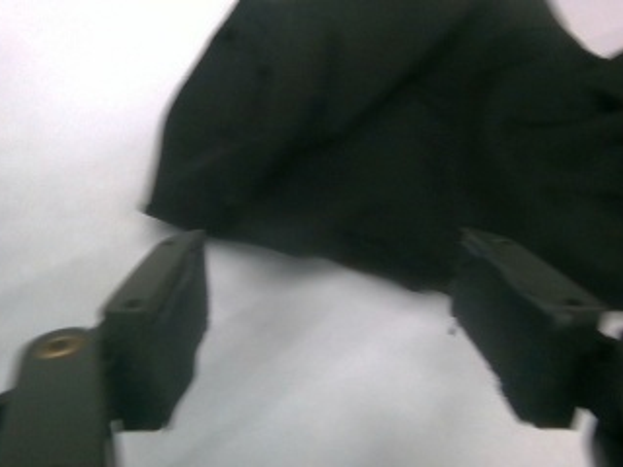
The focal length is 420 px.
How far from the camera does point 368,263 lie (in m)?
0.146

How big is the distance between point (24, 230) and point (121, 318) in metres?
0.094

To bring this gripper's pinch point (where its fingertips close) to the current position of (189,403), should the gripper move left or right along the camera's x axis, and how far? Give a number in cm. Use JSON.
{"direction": "left", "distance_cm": 3.9}

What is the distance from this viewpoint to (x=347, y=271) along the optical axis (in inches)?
5.72

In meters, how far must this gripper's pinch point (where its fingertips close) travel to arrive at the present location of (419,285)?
0.047

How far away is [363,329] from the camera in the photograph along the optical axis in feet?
0.461

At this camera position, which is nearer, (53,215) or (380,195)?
(53,215)

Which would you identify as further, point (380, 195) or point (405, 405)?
point (380, 195)

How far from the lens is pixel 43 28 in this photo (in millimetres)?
177

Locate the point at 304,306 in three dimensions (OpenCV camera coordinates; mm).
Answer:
(-2, 24, 140)

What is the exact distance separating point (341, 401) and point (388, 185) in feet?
0.268

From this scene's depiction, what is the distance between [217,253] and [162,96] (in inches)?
3.14

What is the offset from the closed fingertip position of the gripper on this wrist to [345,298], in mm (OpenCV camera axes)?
(7, 16, 32)

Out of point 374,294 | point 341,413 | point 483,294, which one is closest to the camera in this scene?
point 483,294

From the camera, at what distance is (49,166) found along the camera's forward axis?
14.6 cm

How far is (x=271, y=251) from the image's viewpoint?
5.62 inches

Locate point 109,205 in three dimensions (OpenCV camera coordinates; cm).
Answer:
(-7.0, -1.0, 14.3)

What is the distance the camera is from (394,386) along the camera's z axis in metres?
0.134

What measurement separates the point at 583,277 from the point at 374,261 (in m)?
0.076

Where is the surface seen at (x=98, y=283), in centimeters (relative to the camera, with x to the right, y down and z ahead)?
(-6.7, 1.6, 12.9)

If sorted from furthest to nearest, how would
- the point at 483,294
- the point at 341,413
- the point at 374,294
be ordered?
the point at 374,294 → the point at 341,413 → the point at 483,294

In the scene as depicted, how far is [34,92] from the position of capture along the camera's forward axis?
0.525 feet

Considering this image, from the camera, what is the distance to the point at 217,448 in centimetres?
11.4

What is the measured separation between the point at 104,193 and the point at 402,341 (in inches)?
4.52

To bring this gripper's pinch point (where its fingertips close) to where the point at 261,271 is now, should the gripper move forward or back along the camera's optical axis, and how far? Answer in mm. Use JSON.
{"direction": "forward", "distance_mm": 30}

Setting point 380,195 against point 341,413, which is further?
point 380,195

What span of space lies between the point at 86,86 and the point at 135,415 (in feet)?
0.488
